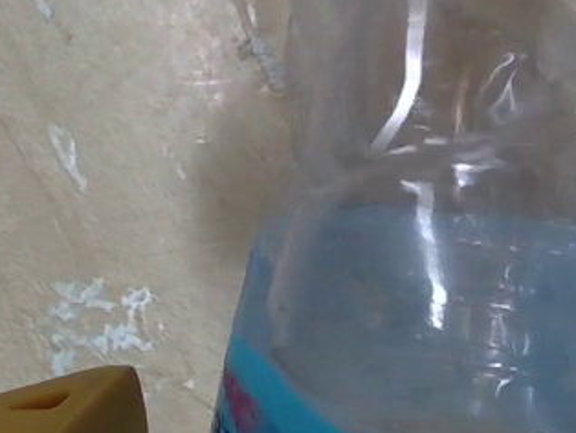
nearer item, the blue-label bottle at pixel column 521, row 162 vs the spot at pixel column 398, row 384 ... the spot at pixel column 398, row 384
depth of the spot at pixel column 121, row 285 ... 13 centimeters
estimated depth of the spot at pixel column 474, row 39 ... 10 centimeters
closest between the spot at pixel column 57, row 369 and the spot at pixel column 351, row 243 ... the spot at pixel column 351, row 243
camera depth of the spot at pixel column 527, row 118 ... 10 centimeters
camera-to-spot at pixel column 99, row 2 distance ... 12 centimeters
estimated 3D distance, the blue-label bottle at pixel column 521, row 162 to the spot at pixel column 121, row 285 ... 7 centimeters
